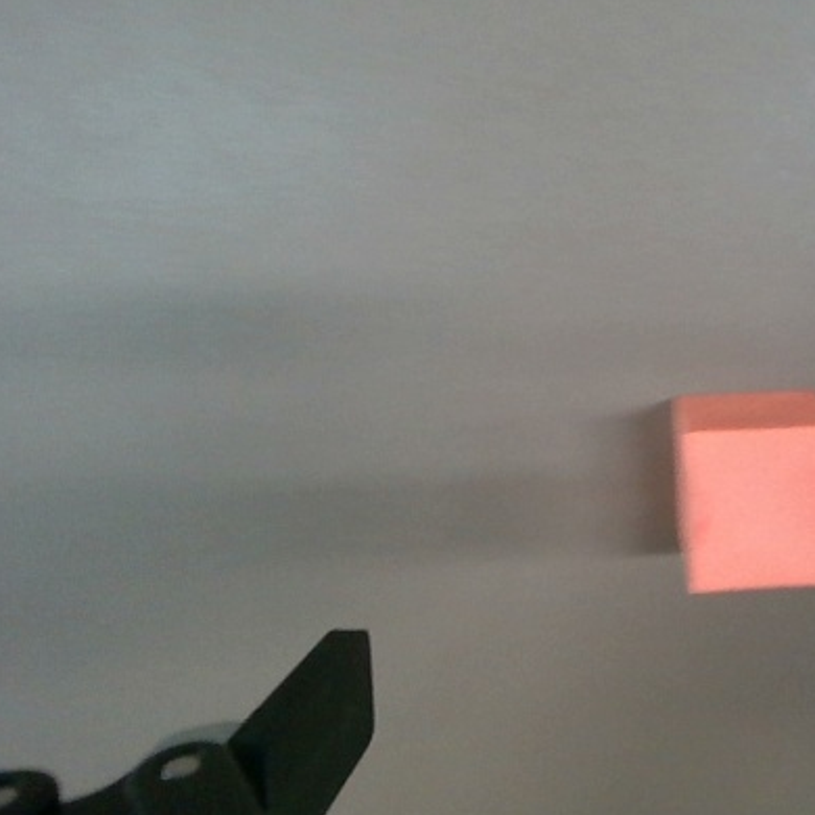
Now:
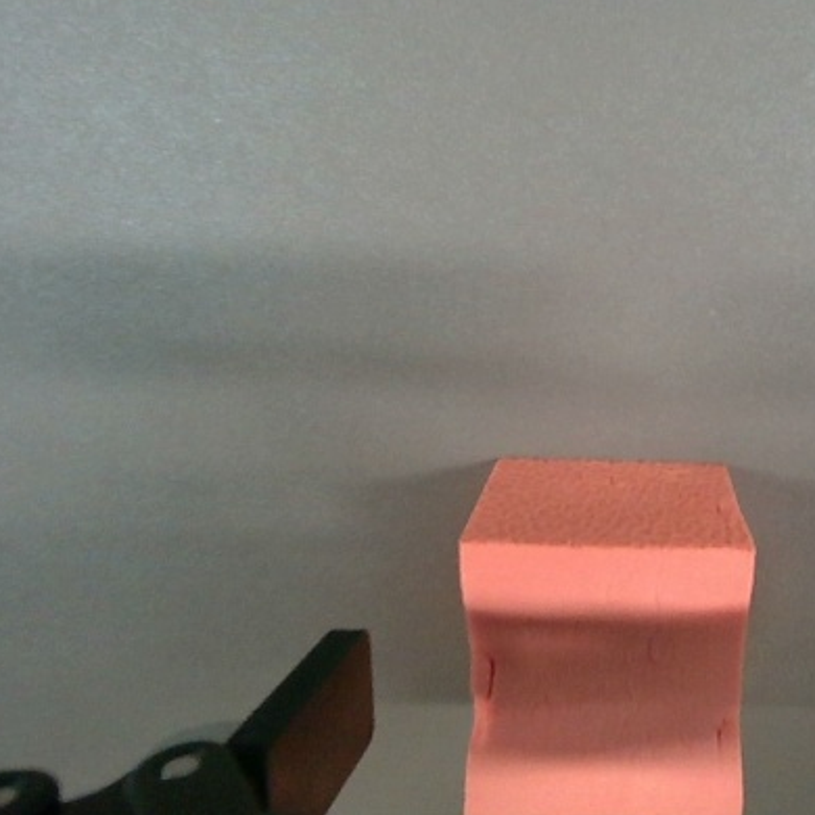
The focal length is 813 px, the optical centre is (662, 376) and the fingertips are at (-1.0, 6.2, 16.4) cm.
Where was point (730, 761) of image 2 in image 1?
out of view
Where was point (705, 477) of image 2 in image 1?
[805, 397]
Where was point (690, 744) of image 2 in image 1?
[813, 541]
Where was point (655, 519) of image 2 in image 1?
[782, 418]
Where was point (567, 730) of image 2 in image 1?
[743, 537]
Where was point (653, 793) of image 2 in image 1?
[794, 570]
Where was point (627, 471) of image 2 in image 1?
[757, 397]
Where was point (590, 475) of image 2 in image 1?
[735, 401]
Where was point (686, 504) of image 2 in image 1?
[797, 410]
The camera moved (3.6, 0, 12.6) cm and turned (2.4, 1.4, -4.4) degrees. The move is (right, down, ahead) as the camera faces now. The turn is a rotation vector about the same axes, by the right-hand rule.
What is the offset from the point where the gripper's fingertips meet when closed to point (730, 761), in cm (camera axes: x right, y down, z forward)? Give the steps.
Match in image 1: out of view, so can't triangulate
Depth: about 16.4 cm
Right of the camera = (x - centre x) * depth / focal length = (730 - 662) * 16.4 / 813 = 1.4 cm
Down from the camera = (y - centre y) * depth / focal length = (761 - 376) * 16.4 / 813 = 7.8 cm
From the fingertips = (right, down, depth) - fingertips = (1.4, 7.8, 16.4) - (-1.0, 6.2, 16.4) = (2.4, 1.6, 0.0) cm
Between the fingers? maybe
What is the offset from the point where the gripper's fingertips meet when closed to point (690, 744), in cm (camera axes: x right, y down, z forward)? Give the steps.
Match in image 1: (813, 541)
Lens distortion: small
Without the rotation = (813, 541) rotated by (-2.4, -1.4, 4.4) degrees = (779, 586)
Parallax in y = 586 - 744 = -158 px
Pixels from centre = 586 - 376 = 210 px
Depth = (focal length * move down - pixels from centre * move ahead) / parallax = (813 * 0 - 210 * 12.6) / (-158) = (0 - 2646) / (-158) = -2646 / (-158) = 16.7 cm
Right of the camera = (x - centre x) * depth / focal length = (690 - 662) * 16.7 / 813 = 0.6 cm
Down from the camera = (y - centre y) * depth / focal length = (744 - 376) * 16.7 / 813 = 7.6 cm
From the fingertips = (right, down, depth) - fingertips = (0.6, 7.6, 16.7) - (-1.0, 6.2, 16.4) = (1.6, 1.4, 0.3) cm
Between the fingers? maybe
